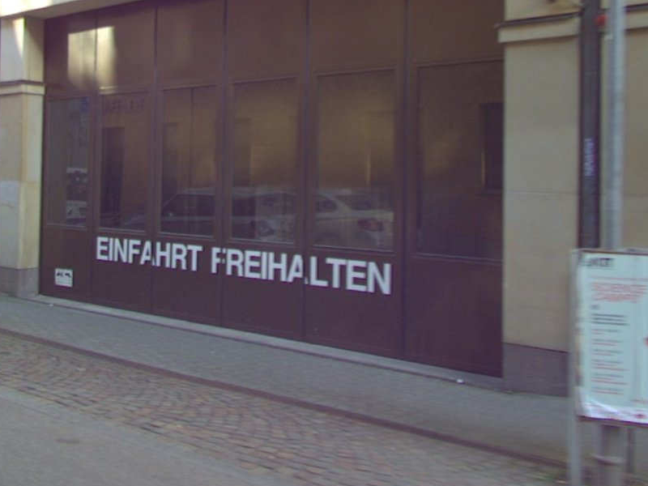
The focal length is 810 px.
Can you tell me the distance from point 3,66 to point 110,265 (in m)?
3.50

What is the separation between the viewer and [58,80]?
447 inches

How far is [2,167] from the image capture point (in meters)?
11.5

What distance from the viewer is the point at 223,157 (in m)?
9.67

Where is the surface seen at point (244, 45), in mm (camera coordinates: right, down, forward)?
(-928, -2250, 9359)

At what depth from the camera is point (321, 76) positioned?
349 inches

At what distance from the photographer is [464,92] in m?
8.05

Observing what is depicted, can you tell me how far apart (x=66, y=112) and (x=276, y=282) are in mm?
4672

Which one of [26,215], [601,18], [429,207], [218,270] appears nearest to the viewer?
[601,18]

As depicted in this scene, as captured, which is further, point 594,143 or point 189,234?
point 189,234

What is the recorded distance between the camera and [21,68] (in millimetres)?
11196

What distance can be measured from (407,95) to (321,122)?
1053 mm

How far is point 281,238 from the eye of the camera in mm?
9336

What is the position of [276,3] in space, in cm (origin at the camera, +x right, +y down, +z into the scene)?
(-53, -266, 909)

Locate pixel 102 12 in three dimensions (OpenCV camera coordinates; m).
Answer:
(-3.07, -3.11, 10.72)

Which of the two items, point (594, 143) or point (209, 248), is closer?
point (594, 143)

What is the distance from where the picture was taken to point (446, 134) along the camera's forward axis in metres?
8.02

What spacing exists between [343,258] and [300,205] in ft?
2.85

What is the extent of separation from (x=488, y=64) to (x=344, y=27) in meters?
1.64

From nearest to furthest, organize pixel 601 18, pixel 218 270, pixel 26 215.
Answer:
pixel 601 18
pixel 218 270
pixel 26 215

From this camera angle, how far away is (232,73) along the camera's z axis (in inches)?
376

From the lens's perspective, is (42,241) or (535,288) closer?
(535,288)

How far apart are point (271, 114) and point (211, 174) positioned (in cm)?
120
